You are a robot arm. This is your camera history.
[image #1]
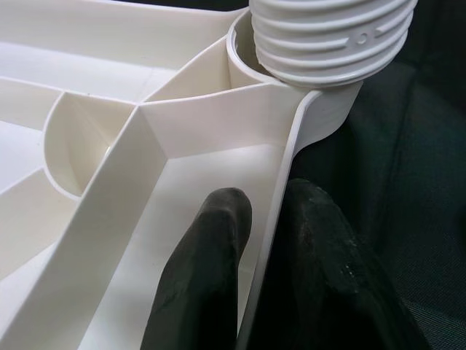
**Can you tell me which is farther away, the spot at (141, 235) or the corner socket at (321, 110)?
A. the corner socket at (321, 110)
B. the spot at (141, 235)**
B

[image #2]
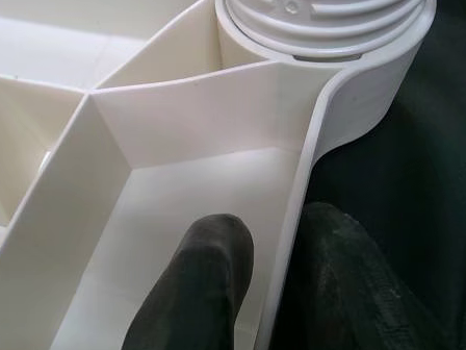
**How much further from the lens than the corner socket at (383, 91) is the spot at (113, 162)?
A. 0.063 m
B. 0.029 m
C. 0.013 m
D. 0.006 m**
B

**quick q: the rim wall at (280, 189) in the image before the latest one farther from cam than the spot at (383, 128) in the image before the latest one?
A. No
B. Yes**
A

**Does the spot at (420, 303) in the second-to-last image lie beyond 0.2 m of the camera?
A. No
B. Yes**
A

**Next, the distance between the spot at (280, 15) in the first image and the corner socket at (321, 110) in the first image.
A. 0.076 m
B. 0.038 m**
B

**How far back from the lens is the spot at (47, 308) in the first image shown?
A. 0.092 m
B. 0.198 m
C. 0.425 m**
A

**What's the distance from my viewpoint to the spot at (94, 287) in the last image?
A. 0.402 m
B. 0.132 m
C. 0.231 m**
B

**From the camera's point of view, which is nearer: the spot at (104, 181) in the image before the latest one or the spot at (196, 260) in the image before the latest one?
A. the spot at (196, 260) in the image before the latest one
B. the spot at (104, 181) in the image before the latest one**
A

